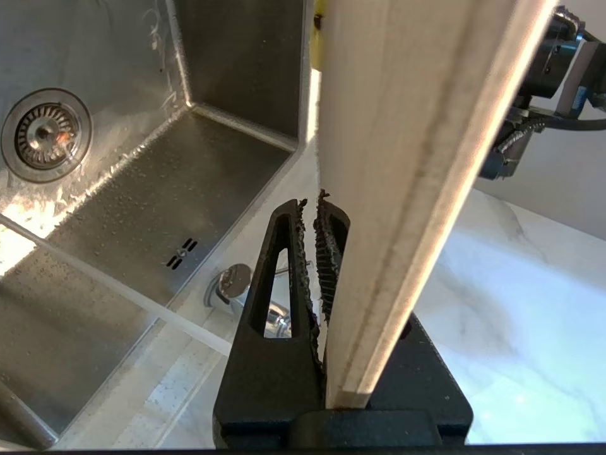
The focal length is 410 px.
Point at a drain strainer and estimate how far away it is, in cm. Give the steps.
Location: (47, 124)
Opposite edges: (46, 89), (46, 181)
Span in the image = 181 - 89 = 92 px
Actual span ~ 11.1 cm
Distance = focal length * actual span / span in the image = 410 * 11.1 / 92 = 49.5 cm
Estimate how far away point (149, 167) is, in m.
0.605
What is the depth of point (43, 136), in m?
0.479
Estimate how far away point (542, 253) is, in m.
0.659
